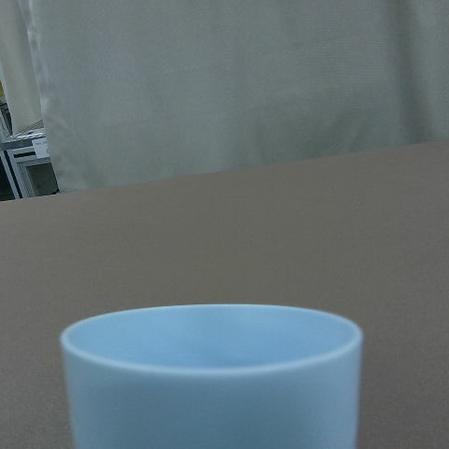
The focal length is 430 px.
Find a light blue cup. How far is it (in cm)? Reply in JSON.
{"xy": [224, 376], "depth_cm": 14.0}
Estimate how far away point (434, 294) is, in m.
0.237
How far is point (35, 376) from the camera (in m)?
0.237
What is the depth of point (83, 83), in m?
1.024
